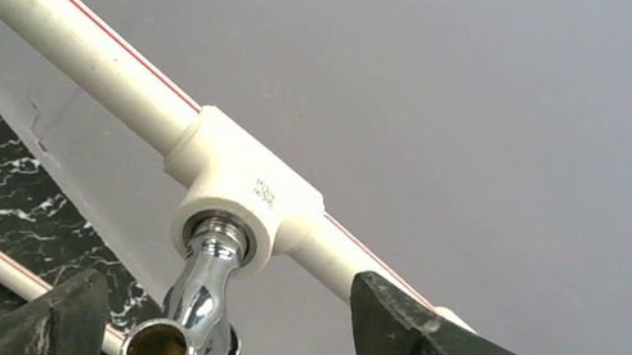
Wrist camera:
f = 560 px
- jaw tip to the faucet at (180,347) distance: 21 mm
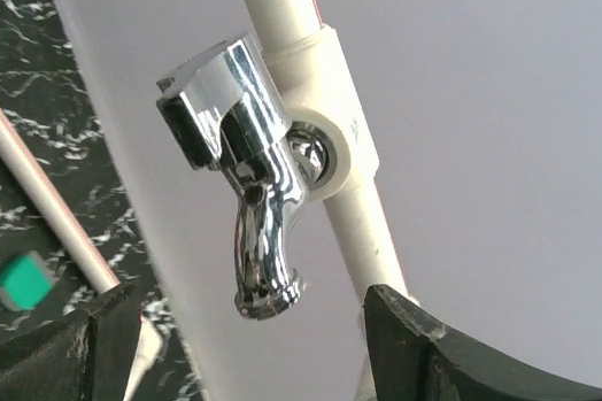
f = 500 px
- jaw tip to the faucet distance: 46 mm
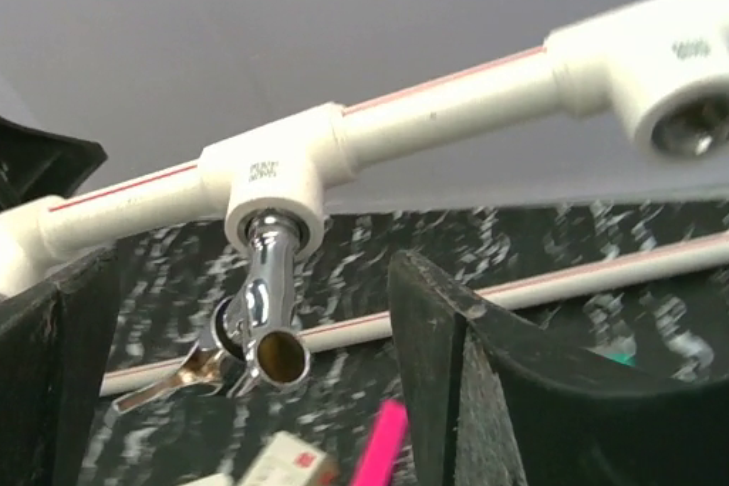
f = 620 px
- jaw tip to the faucet at (250,311) distance: 58 mm
